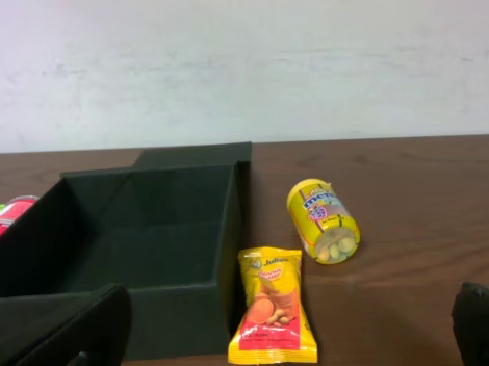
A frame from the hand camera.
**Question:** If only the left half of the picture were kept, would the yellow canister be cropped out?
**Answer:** yes

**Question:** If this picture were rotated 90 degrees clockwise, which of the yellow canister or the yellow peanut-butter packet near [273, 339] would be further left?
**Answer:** the yellow peanut-butter packet

